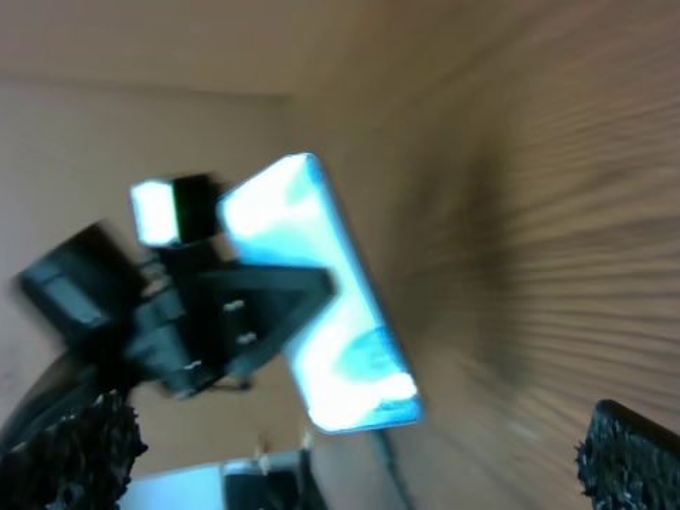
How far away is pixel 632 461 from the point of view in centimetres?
7.7

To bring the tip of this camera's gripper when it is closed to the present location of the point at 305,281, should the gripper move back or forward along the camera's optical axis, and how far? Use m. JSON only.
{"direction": "forward", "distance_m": 0.157}

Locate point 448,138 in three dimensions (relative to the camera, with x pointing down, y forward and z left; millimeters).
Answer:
(-88, 340, -82)

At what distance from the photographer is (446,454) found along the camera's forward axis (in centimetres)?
37.4

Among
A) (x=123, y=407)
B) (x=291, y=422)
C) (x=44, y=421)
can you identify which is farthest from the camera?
(x=291, y=422)

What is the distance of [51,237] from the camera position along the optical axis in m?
0.894

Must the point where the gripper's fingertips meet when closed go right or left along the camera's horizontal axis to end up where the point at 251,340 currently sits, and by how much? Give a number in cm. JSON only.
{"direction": "left", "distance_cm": 5.6}

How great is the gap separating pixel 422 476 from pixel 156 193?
0.337m

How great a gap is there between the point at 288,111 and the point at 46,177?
0.475 m

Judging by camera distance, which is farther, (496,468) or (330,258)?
(496,468)

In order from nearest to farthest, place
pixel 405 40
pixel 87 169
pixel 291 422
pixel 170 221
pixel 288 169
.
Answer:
1. pixel 288 169
2. pixel 170 221
3. pixel 405 40
4. pixel 87 169
5. pixel 291 422

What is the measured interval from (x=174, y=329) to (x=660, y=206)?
247 millimetres

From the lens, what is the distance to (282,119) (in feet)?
3.363

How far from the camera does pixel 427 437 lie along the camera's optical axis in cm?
40.8

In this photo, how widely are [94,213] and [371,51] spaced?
681 millimetres

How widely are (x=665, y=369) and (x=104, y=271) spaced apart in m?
0.322

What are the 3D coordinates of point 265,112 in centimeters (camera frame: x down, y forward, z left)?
(-31.3, 102.1, 16.2)

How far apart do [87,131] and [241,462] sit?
28.57 inches

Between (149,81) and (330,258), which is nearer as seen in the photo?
(330,258)

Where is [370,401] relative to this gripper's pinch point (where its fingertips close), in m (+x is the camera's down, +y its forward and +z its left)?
(0.047, 0.161, -0.012)

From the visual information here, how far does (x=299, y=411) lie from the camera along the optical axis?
99.3 cm

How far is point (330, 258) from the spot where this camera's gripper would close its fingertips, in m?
0.156

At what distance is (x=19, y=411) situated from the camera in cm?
31.2

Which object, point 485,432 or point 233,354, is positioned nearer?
point 233,354

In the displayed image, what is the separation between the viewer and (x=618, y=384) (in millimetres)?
205

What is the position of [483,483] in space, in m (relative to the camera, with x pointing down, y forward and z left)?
(0.163, 0.321, -0.103)

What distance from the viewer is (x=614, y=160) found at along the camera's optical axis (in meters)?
0.199
